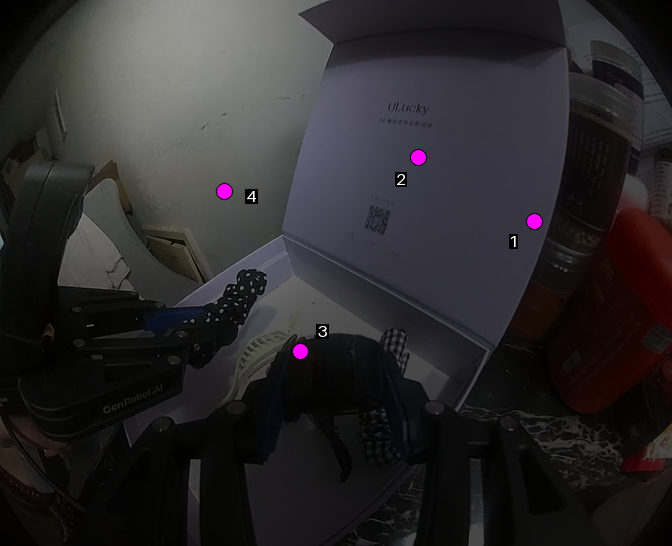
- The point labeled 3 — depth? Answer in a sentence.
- From the viewpoint of this photo, the point labeled 3 is 10.1 cm away.
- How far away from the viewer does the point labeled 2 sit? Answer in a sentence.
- The camera sees the point labeled 2 at a depth of 15.1 cm.
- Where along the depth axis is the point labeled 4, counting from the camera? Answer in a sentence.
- The image puts the point labeled 4 at a depth of 49.7 cm.
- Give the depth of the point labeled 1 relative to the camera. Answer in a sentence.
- The estimated depth of the point labeled 1 from the camera is 10.8 cm.
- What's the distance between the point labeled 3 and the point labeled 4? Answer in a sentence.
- A straight line from the point labeled 3 to the point labeled 4 would be 51.4 cm long.
